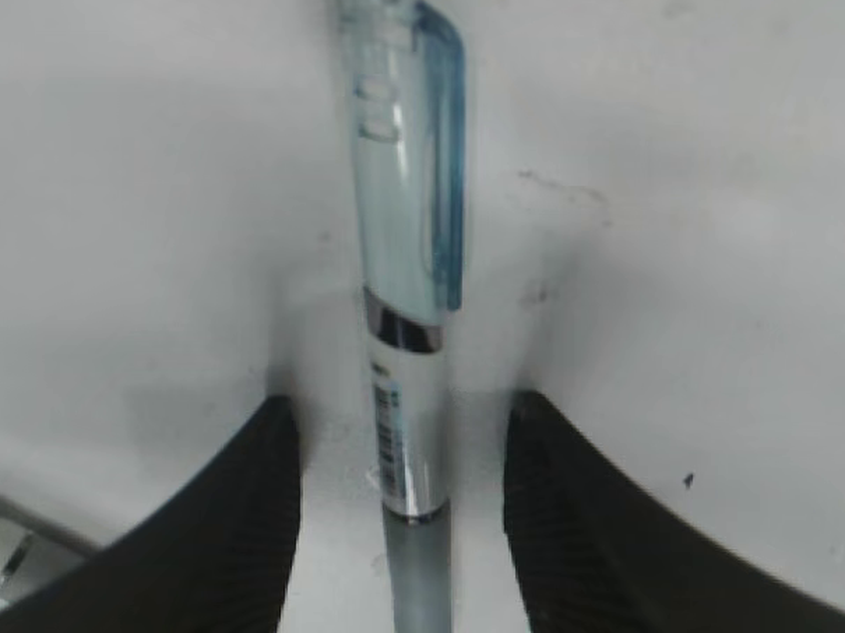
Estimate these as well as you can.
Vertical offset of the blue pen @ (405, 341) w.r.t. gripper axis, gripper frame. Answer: up 0.9 in
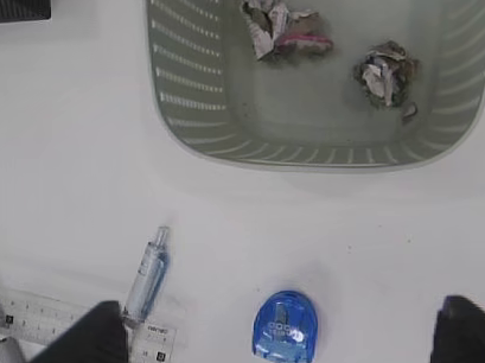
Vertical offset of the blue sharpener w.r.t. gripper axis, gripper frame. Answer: down 5.3 in
